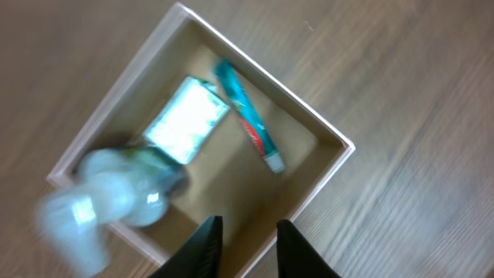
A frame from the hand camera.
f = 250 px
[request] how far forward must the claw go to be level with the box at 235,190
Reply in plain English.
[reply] Ignoring sideways offset, the box at 235,190 is ahead of the fingertips along the approach axis by 18.5 cm.
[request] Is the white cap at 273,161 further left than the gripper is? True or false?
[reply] false
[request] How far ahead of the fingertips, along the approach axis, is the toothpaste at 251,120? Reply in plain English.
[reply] Moving straight along its axis, the tool tip reaches the level of the toothpaste at 251,120 after 19.6 cm.
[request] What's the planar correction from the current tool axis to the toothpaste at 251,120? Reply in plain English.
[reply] The sideways and vertical offset from the gripper's axis to the toothpaste at 251,120 is 0.4 cm right and 3.3 cm down.
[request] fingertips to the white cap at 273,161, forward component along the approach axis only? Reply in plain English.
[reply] Ignoring sideways offset, the white cap at 273,161 is ahead of the fingertips along the approach axis by 18.3 cm.
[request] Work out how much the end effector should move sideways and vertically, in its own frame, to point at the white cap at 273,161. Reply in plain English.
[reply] To center the white cap at 273,161 on the tool axis, the gripper moves 3.0 cm right and 8.0 cm down.
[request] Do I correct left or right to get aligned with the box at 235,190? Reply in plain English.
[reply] To bring the tool in line with the box at 235,190, nudge it left.
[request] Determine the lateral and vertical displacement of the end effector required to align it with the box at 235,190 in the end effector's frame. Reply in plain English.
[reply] To center the box at 235,190 on the tool axis, the gripper moves 1.5 cm left and 12.4 cm down.
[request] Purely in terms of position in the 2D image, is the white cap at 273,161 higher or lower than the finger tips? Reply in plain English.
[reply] The white cap at 273,161 is higher in the 2D image.
